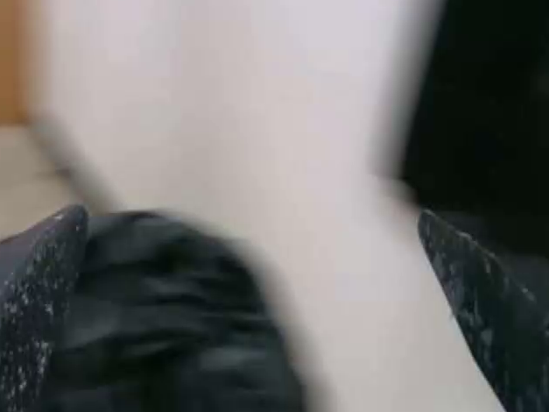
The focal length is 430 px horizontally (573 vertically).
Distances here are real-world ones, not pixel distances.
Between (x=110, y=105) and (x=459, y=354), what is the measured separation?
98.3 centimetres

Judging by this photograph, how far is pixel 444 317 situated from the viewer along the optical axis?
47.2cm

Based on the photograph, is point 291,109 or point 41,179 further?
point 41,179

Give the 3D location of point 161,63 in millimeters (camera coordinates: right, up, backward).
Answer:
(-244, 228, -885)

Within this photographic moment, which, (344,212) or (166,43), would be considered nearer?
(344,212)

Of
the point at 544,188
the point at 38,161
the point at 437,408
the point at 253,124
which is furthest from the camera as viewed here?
the point at 38,161

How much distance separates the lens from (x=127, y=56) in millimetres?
1011

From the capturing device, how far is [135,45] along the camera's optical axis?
974mm

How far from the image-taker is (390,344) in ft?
1.736

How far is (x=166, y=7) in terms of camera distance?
0.836 m

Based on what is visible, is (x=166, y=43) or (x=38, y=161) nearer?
(x=166, y=43)

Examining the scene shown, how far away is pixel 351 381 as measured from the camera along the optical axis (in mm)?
584

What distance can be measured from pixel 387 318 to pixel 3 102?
153.4 cm

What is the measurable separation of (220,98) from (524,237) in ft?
1.621

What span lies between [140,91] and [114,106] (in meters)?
0.181

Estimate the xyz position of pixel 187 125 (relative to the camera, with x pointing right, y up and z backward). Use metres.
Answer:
(-0.175, 0.119, -0.832)

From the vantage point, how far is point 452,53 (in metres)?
0.408

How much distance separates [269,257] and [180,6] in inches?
15.85

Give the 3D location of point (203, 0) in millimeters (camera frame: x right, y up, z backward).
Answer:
(-127, 271, -734)

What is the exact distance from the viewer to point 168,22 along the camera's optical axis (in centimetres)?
83.9

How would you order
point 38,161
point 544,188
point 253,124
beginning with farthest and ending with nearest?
point 38,161 > point 253,124 > point 544,188

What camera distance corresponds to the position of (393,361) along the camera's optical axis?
52.9cm

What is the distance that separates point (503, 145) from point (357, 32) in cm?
19.7
